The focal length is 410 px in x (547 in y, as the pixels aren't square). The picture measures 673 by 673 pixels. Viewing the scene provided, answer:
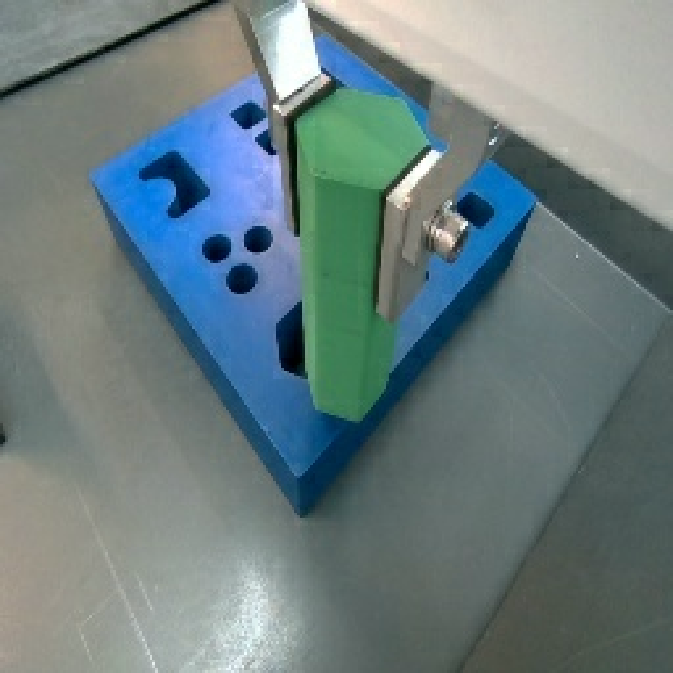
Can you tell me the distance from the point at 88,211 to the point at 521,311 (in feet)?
1.195

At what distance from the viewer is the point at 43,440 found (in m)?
0.260

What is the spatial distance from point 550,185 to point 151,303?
1.130 feet

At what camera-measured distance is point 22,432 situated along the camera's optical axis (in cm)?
26.1

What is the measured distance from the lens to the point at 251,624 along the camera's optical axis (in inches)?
8.61

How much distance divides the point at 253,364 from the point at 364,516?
0.095m

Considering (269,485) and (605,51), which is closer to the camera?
(605,51)

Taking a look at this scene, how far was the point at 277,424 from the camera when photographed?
21.5 centimetres

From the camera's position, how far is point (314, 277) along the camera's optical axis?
13.9 cm

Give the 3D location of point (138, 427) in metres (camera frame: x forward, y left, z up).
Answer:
(0.266, 0.124, -0.044)

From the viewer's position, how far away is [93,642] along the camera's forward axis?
213 mm

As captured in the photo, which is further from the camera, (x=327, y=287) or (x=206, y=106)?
(x=206, y=106)

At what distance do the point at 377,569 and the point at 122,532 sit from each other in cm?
14.9

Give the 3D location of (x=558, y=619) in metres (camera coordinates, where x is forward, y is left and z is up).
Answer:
(0.208, -0.118, -0.109)

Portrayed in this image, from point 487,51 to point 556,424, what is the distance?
25.2cm

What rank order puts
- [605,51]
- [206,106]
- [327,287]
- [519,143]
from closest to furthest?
[605,51] → [327,287] → [206,106] → [519,143]

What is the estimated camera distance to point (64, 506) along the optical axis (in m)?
0.242

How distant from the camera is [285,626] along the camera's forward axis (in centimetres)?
21.9

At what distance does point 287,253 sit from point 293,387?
0.075m

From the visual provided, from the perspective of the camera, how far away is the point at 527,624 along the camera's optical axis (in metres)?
0.211

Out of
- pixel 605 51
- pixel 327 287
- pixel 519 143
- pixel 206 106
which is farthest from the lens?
pixel 519 143

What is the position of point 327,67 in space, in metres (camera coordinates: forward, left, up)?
(0.363, 0.001, 0.180)
